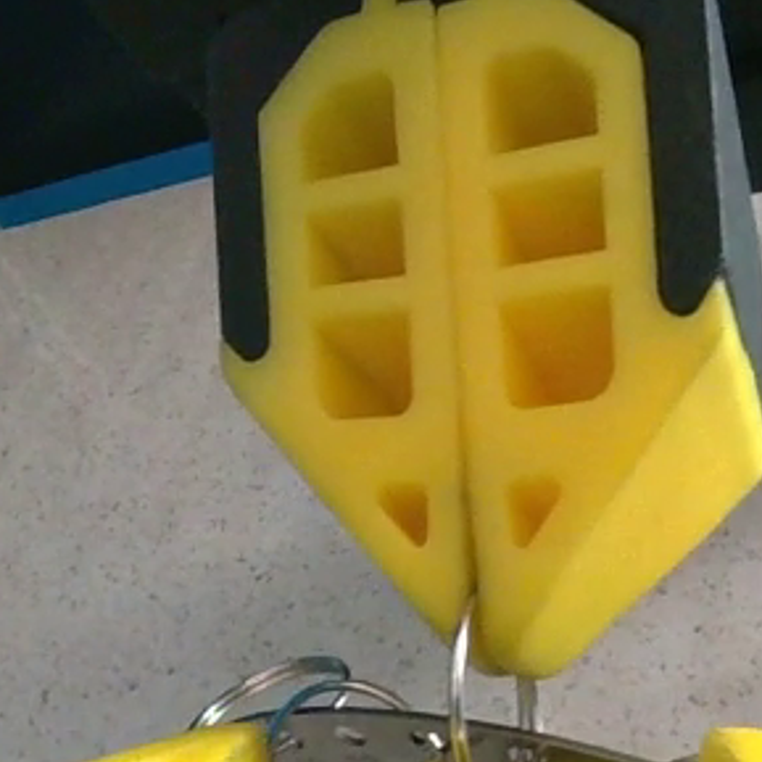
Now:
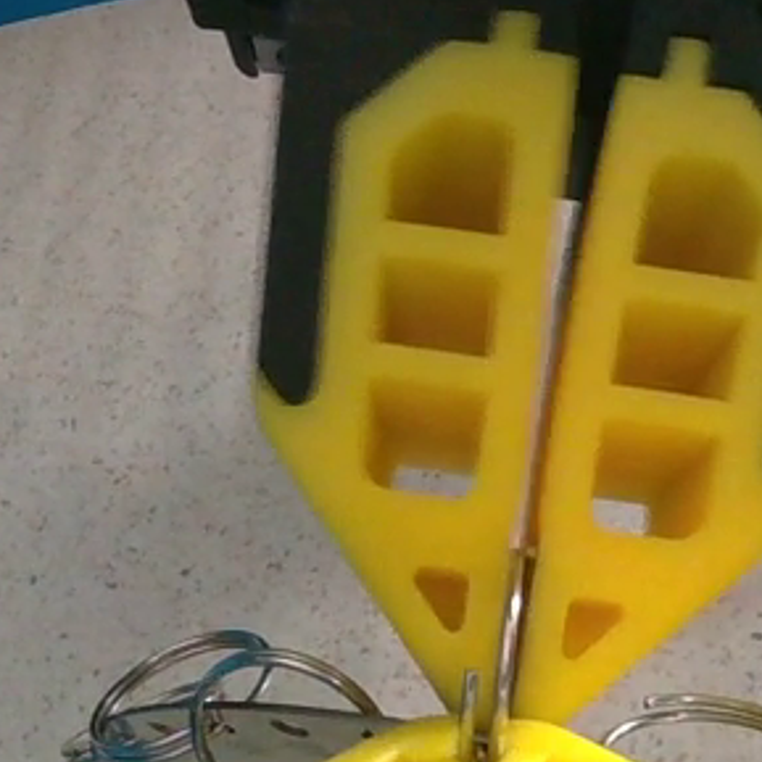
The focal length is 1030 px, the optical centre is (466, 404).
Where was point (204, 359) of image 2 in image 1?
hidden
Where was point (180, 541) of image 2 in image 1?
[314, 637]
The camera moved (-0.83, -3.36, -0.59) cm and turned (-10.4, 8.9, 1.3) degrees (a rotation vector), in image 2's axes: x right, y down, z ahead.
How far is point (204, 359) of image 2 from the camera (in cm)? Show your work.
Same point in image 1: hidden, so can't triangulate
Depth by eye ≈ 45.4 cm
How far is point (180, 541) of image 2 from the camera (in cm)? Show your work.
Same point in image 1: (314, 637)
Lens distortion: small
Without the rotation = (314, 637) rotated by (10.4, -8.9, -1.3) degrees = (154, 456)
Shift in y = 456 − 541 = -85 px
Pixels from centre = 456 − 404 = 52 px
Depth = (focal length × move down − pixels from centre × move ahead) / shift = (1030 × (-3.36) − 52 × (-0.59)) / (-85) = (-3460.8 − (-30.68)) / (-85) = -3430.12 / (-85) = 40.4 cm
